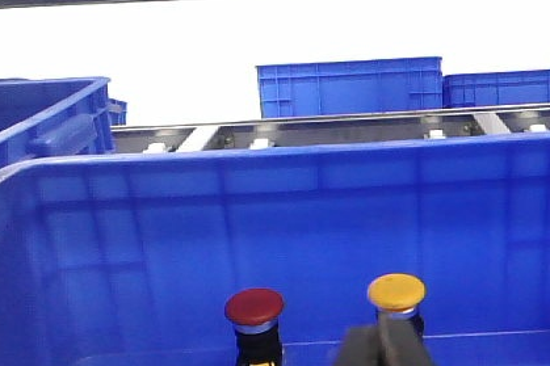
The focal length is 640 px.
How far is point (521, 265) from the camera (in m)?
0.489
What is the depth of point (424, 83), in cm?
152.0
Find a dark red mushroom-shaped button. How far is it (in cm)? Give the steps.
Location: (253, 307)
Endpoints: (226, 307), (282, 307)
Span in the image = 282 - 226 = 56 px
Actual span ≈ 3.7 cm
Distance = focal length * actual span / span in the image = 640 * 3.7 / 56 = 42.3 cm
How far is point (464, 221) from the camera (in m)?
0.475
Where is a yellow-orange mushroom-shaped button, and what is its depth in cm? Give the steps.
Location: (395, 291)
Endpoints: (368, 292), (425, 292)
Span in the image = 425 - 368 = 57 px
Actual span ≈ 3.8 cm
Distance = focal length * actual span / span in the image = 640 * 3.8 / 57 = 42.7 cm
